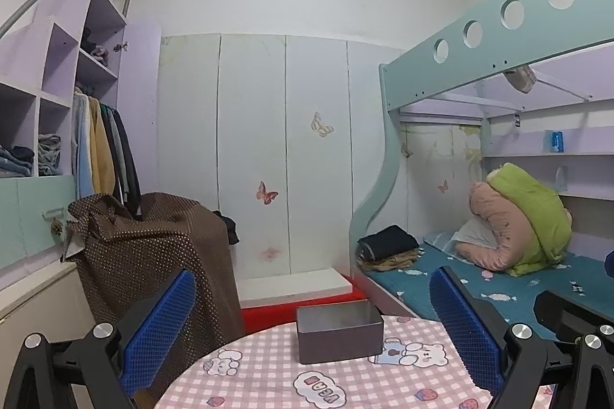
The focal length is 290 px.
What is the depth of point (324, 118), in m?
1.769
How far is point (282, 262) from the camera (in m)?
1.747
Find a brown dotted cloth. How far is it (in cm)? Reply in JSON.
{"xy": [127, 256], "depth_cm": 80.6}
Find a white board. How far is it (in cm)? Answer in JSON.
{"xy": [251, 61], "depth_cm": 163.8}
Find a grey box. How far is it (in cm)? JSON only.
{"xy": [343, 331], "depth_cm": 43.3}
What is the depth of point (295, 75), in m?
1.712
